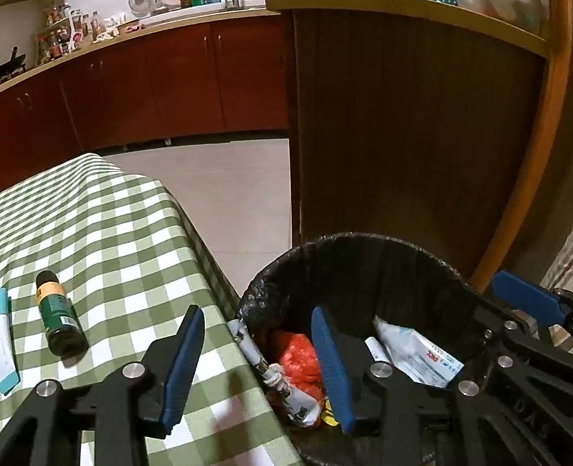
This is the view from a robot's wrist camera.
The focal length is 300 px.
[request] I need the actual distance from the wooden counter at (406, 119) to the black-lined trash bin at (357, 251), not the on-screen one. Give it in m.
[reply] 0.358
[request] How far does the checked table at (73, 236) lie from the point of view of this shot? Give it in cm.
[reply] 21.6
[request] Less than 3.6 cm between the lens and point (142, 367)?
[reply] No.
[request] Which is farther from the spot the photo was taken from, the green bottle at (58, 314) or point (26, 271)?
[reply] point (26, 271)
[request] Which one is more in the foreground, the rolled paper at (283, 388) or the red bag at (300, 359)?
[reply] rolled paper
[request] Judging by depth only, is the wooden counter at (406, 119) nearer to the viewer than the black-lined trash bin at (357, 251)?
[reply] No.
